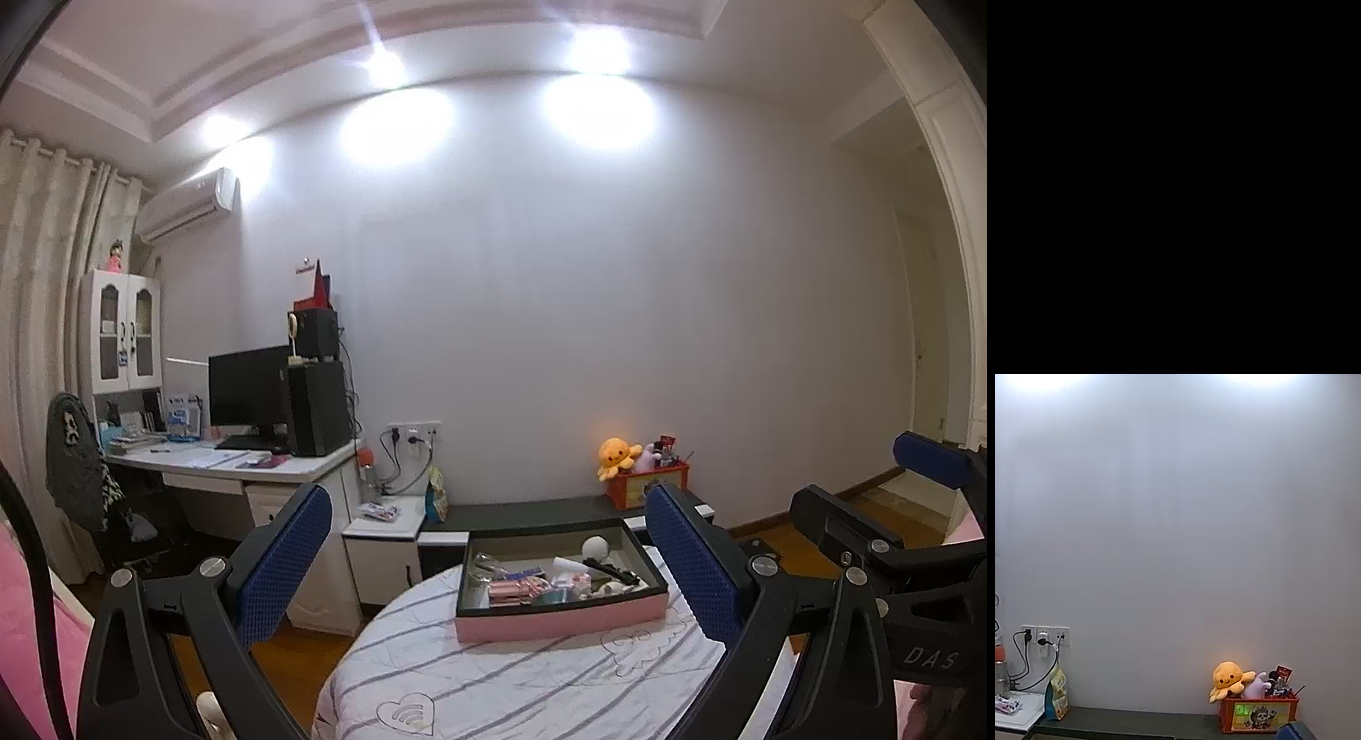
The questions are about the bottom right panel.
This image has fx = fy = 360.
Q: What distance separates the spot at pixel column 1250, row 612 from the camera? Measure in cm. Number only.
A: 160.3
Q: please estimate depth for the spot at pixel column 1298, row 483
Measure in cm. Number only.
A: 165.1
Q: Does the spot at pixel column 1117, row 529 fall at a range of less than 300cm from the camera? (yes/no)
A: Yes.
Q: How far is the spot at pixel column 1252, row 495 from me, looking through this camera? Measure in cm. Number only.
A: 164.0
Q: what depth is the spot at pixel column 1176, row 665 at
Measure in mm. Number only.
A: 1581
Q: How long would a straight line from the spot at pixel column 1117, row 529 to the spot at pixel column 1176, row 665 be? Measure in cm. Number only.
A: 67.5
